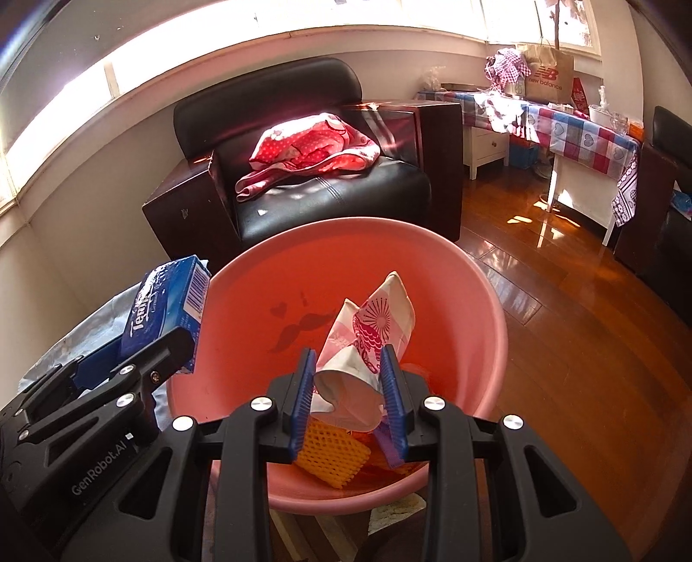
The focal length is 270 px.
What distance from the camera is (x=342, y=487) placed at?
7.31 inches

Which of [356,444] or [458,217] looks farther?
[458,217]

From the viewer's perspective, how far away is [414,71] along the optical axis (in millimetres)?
1191

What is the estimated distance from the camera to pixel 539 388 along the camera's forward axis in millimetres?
515

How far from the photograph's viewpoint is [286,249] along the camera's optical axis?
0.239m

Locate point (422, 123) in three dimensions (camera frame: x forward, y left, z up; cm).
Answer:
(60.3, -20.2, 43.2)

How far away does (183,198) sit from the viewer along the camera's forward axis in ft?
1.550

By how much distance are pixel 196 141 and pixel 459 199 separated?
99.5 cm

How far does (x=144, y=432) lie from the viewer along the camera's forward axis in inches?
2.06

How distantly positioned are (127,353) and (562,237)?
1.348 metres

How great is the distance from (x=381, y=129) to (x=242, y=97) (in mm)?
562

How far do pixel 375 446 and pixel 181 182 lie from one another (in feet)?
1.942

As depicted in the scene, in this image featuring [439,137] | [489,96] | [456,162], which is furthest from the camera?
[489,96]

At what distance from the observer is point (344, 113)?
0.915 metres

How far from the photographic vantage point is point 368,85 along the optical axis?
1150 millimetres

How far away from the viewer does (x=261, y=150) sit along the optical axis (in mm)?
715

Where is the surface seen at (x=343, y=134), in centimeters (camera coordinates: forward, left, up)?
(82.7, 1.4, 52.5)

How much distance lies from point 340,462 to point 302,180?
0.740 meters

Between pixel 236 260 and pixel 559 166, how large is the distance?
4.387 ft

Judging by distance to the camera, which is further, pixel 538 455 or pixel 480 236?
pixel 480 236

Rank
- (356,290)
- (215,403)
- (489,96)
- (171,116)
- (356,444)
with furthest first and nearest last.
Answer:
(489,96)
(171,116)
(356,290)
(356,444)
(215,403)

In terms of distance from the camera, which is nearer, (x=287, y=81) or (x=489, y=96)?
(x=287, y=81)

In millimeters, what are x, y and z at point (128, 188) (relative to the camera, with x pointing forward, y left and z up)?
(853, 1007, 440)
